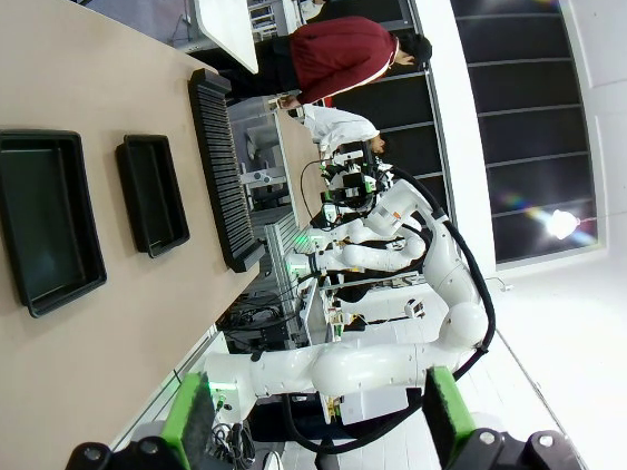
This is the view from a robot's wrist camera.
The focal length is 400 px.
Estimate how far from the lens the spot at pixel x=280, y=241 is. A rough figure will do.
1.9m
What's the length of the vector from the spot at pixel x=312, y=196 to the spot at pixel x=569, y=345? A rough figure will do.
3.0m
Along the viewing direction, how far away is the spot at pixel x=569, y=345? A rough figure will do.
3.4m
Which is farther from the spot the photo was taken from, the spot at pixel x=606, y=361 or the spot at pixel x=156, y=270?
the spot at pixel x=606, y=361
